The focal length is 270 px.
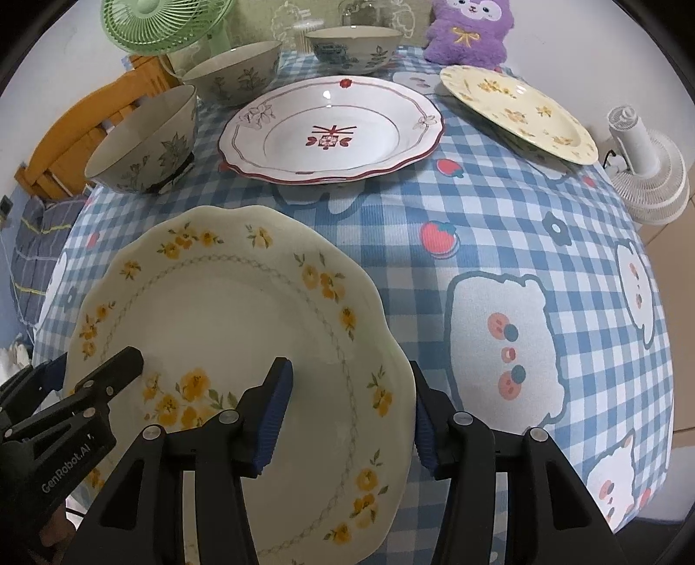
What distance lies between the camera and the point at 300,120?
0.213 m

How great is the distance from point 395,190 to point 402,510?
199 millimetres

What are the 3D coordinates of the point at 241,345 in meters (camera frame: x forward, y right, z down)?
(0.132, -0.055, 0.024)

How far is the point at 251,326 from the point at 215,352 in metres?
0.026

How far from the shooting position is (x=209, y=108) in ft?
0.880

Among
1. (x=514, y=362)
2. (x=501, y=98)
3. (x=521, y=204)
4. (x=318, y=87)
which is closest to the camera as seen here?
(x=514, y=362)

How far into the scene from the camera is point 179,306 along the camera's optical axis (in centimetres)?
14.0

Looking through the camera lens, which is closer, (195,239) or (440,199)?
(195,239)

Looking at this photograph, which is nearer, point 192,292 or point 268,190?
point 192,292

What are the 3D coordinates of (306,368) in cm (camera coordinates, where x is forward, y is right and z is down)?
(12.1, -1.8, 3.3)

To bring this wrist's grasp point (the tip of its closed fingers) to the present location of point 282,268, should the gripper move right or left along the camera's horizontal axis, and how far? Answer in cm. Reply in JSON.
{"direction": "left", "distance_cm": 3.2}

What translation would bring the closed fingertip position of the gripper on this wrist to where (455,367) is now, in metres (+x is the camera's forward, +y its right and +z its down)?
(0.000, 0.057, -0.001)

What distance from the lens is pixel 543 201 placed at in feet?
0.552

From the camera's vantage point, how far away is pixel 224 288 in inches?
5.55

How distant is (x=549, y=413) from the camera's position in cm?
11.3

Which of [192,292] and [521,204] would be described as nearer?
[192,292]

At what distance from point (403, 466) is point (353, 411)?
33 millimetres

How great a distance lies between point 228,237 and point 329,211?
6.9cm

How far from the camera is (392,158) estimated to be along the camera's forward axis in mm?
146

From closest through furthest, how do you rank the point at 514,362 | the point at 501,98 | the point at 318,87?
the point at 514,362 < the point at 318,87 < the point at 501,98

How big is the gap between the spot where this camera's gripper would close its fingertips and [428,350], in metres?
0.044

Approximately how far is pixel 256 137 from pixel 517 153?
248 millimetres

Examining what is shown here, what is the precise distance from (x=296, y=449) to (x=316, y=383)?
3.4 cm

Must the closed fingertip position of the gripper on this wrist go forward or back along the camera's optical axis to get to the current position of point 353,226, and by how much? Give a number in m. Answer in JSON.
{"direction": "forward", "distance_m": 0.037}

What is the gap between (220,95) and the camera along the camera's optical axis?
0.213m

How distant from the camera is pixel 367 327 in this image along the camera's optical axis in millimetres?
107

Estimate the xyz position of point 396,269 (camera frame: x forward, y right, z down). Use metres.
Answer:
(0.153, 0.030, -0.017)
